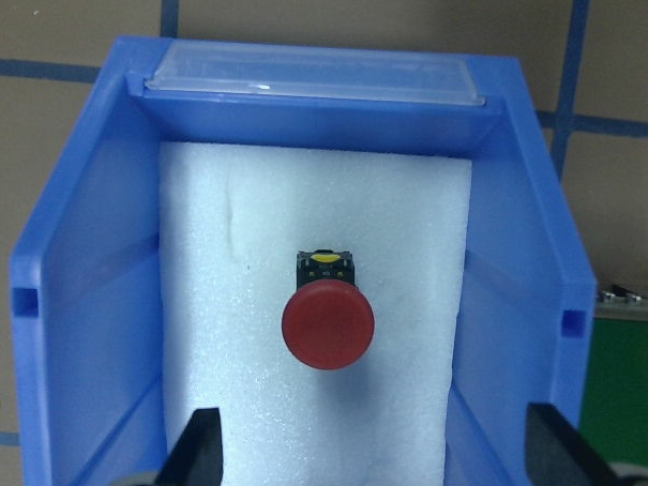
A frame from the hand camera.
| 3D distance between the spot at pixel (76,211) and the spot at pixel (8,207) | 148 millimetres |
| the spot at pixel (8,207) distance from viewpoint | 301 millimetres |
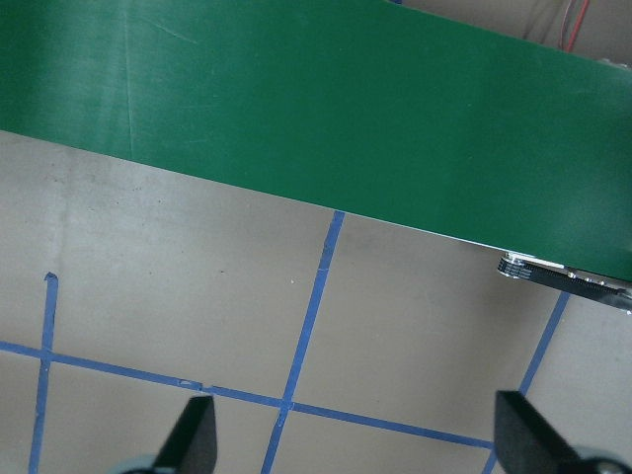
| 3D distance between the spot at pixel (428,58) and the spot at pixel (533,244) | 163 millimetres |
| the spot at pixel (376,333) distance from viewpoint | 458 millimetres |
